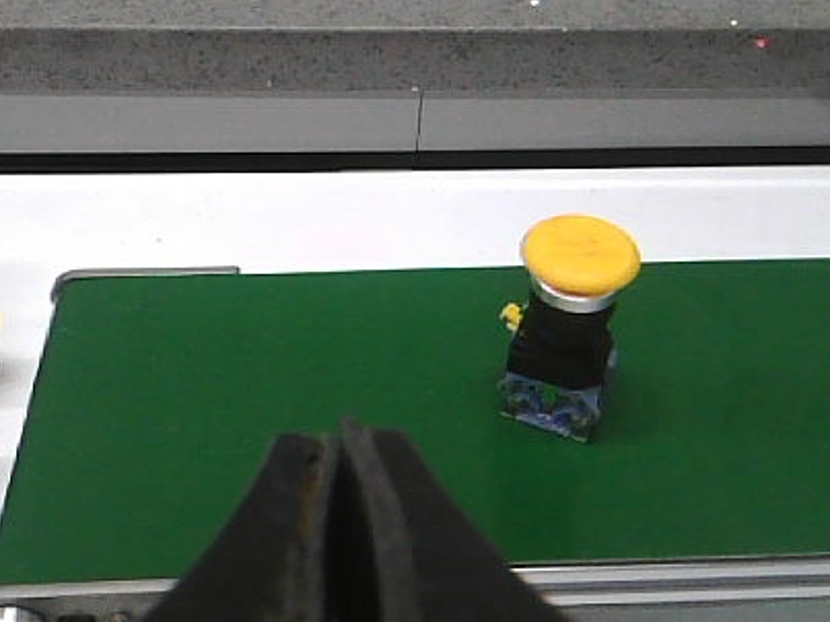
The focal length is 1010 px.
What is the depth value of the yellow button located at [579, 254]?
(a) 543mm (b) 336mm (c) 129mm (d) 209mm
b
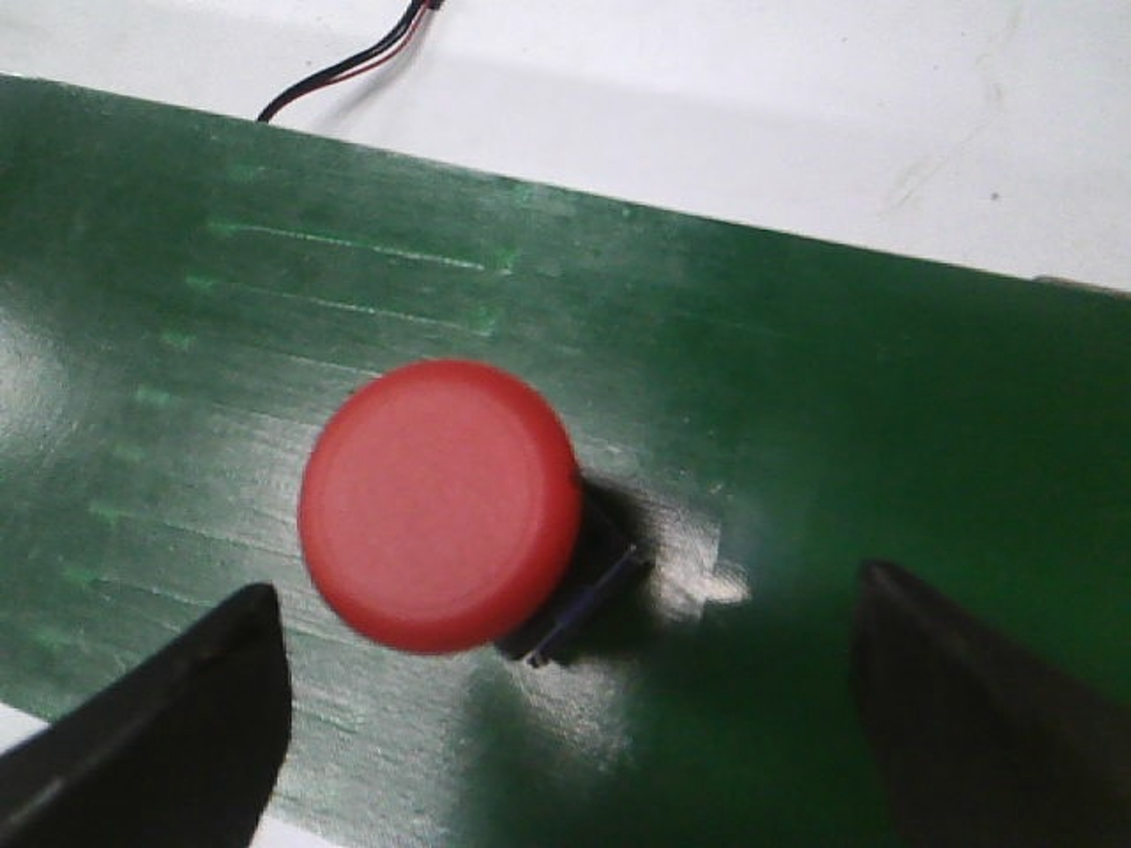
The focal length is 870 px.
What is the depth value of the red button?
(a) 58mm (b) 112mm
b
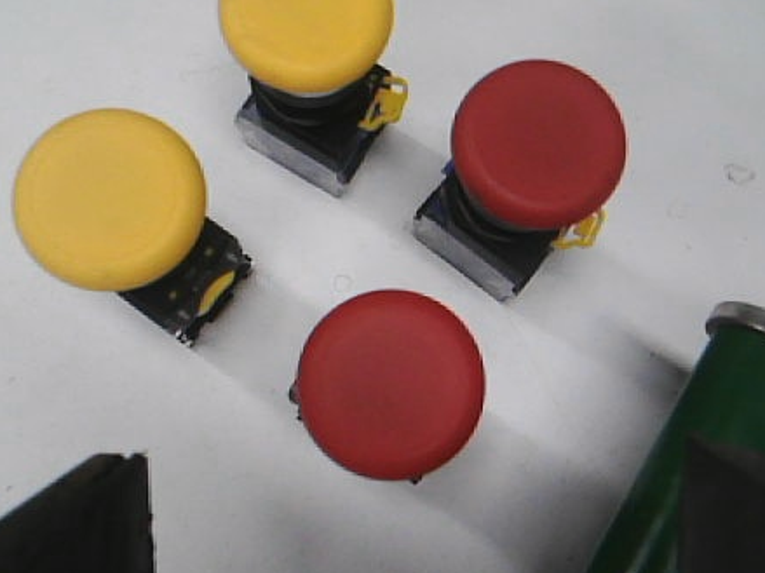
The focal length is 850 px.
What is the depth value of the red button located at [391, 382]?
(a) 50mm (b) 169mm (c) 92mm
b
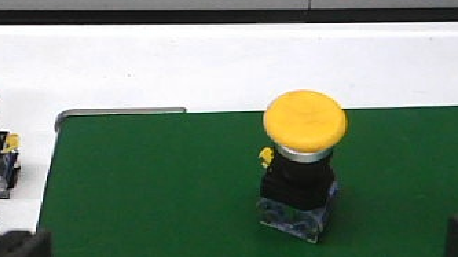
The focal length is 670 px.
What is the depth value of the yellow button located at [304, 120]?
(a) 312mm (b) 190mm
a
